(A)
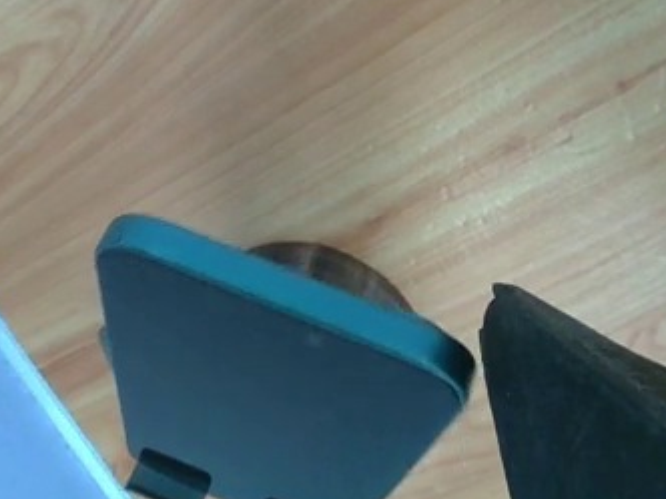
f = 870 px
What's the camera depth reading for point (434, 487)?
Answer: The camera's distance to point (434, 487) comes out to 34.8cm.
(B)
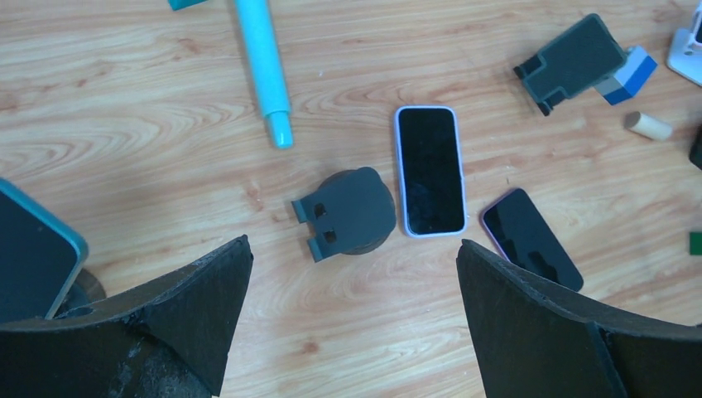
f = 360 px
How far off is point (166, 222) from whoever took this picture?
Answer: Point (166, 222) sits 36.5cm from the camera.
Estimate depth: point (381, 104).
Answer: From the lens, point (381, 104) is about 42.1cm away.
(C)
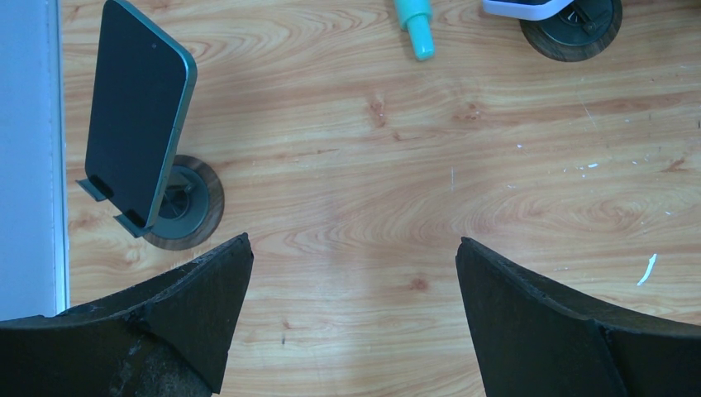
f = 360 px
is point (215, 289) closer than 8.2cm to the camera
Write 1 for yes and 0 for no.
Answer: 0
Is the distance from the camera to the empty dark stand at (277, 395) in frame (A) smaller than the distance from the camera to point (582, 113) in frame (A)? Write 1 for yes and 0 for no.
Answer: 1
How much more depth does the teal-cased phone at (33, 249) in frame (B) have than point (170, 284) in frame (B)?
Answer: Compared with point (170, 284) in frame (B), the teal-cased phone at (33, 249) in frame (B) is farther from the lens by 12.2cm.
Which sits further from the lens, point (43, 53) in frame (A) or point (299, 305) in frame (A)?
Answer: Seen from the camera, of point (299, 305) in frame (A) and point (43, 53) in frame (A) the further one is point (43, 53) in frame (A).
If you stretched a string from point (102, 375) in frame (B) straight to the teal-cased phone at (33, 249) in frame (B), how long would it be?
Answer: From point (102, 375) in frame (B) to the teal-cased phone at (33, 249) in frame (B) it is 21.6cm.
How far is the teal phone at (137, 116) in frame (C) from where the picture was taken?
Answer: The photo places the teal phone at (137, 116) in frame (C) at a depth of 22.7cm.
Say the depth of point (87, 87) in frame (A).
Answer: Point (87, 87) in frame (A) appears at a camera distance of 31.5cm.
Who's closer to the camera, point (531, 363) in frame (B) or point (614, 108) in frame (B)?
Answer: In the depth comparison of point (531, 363) in frame (B) and point (614, 108) in frame (B), the closer one is point (531, 363) in frame (B).
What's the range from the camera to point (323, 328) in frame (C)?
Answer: From the lens, point (323, 328) in frame (C) is about 33.6cm away.
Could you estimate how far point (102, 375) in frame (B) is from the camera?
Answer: The camera sees point (102, 375) in frame (B) at a depth of 6.1cm.
